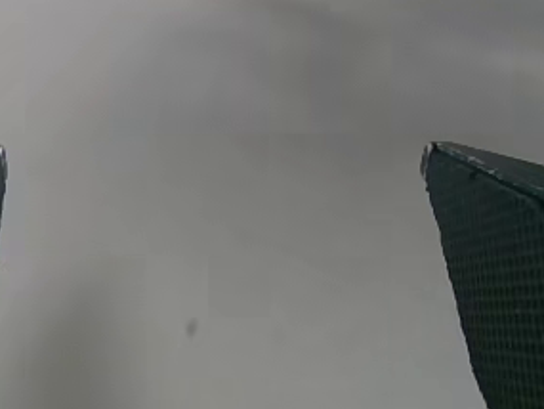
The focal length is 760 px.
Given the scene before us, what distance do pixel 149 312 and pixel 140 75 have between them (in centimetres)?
9.4

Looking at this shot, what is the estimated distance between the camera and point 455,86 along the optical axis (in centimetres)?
29.2

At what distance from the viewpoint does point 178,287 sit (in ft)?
0.550

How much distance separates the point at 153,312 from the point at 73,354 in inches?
0.84

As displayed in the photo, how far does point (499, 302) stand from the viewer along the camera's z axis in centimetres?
9.0

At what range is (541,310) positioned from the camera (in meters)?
0.081

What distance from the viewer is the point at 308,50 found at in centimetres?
27.7

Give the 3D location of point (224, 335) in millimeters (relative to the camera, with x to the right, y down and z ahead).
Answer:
(-11, 27, 163)

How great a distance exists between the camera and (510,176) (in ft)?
0.289

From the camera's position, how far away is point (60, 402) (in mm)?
136

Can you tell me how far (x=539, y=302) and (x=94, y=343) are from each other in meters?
0.092

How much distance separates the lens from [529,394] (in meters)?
0.084

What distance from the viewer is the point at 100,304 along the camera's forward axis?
0.509 ft

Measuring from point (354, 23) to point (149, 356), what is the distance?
0.197m

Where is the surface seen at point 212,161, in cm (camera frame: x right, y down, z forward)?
(-1.6, -1.2, 20.6)

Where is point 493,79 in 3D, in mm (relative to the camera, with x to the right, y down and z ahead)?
(86, -50, 309)
